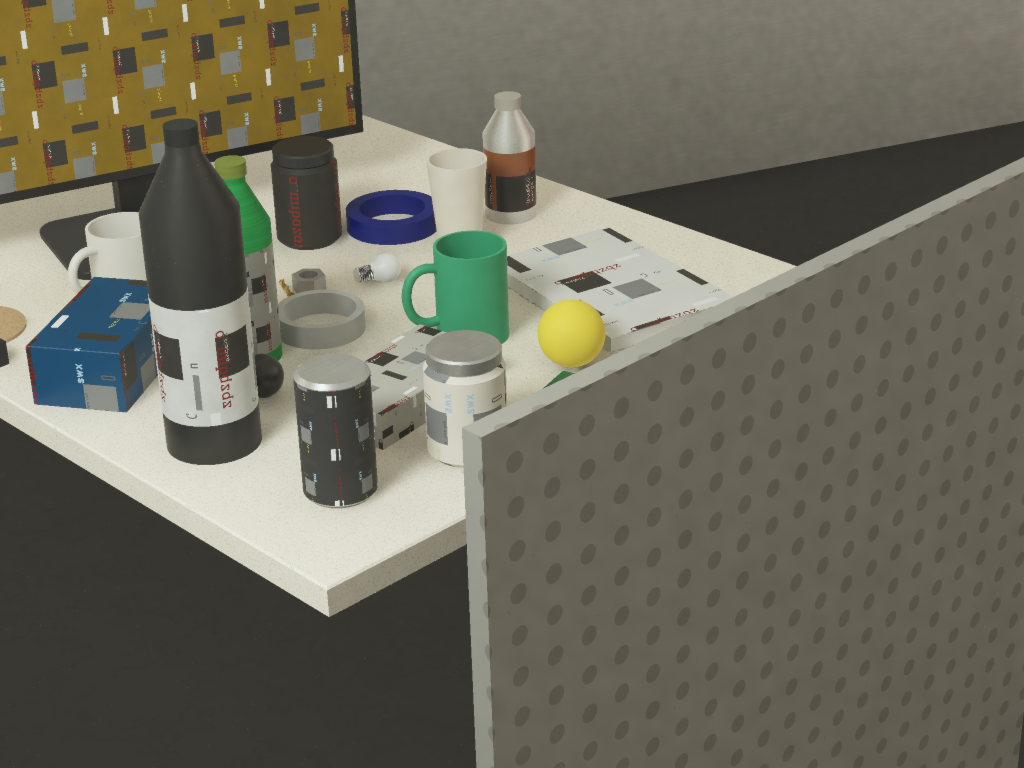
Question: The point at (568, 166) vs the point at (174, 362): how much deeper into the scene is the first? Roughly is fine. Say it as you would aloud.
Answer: Two hundred ninety-seven centimetres.

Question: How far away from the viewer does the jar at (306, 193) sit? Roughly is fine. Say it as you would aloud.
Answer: Two hundred twenty-two centimetres.

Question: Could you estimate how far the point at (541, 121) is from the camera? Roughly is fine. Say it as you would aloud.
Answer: Four hundred sixty-eight centimetres.

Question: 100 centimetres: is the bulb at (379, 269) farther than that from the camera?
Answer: Yes.

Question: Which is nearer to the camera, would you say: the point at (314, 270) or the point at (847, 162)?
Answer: The point at (314, 270).

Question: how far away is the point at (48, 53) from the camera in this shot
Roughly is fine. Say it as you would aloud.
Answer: Two hundred fifteen centimetres.

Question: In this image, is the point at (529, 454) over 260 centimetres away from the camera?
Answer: No.

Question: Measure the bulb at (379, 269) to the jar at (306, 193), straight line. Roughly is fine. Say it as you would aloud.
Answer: Fourteen centimetres.

